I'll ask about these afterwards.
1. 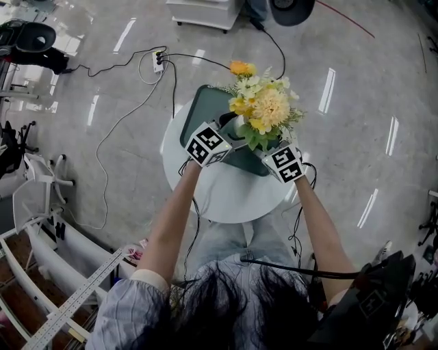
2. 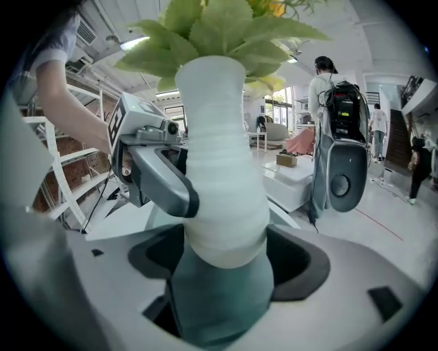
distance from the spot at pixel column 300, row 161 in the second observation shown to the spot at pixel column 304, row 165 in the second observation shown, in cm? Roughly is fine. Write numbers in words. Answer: Eighteen centimetres.
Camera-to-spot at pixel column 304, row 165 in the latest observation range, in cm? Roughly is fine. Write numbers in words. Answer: Ninety-nine centimetres.
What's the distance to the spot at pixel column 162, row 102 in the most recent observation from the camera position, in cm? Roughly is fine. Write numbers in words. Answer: Three hundred seventy-one centimetres.
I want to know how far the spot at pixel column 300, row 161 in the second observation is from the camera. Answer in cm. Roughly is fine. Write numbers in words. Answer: One hundred fourteen centimetres.
